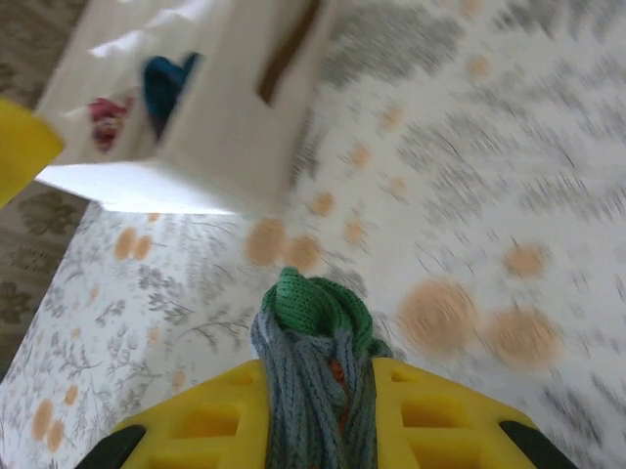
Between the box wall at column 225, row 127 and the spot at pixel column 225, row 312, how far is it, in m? approximately 0.141 metres
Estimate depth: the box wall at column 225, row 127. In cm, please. approximately 24.5 centimetres
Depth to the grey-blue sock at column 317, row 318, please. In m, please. approximately 0.095 metres
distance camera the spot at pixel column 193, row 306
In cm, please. approximately 32.3 centimetres
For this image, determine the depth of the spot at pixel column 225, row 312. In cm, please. approximately 29.9 centimetres
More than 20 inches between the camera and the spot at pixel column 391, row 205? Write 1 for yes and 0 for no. 0
